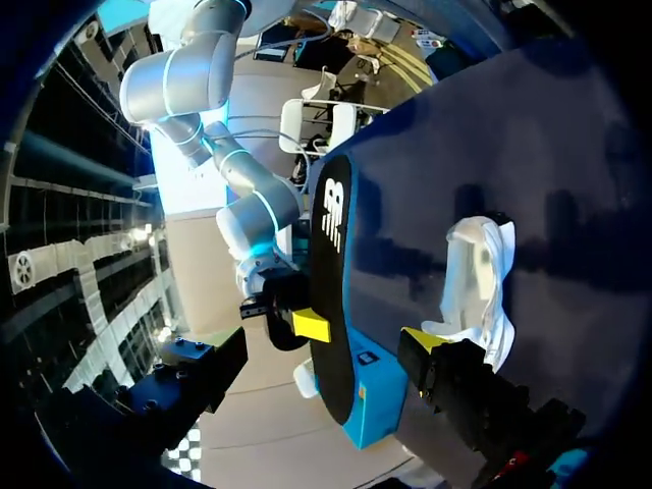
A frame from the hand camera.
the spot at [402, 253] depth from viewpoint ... 48.0 cm.
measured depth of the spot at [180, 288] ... 205.9 cm.
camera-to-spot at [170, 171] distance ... 135.1 cm.
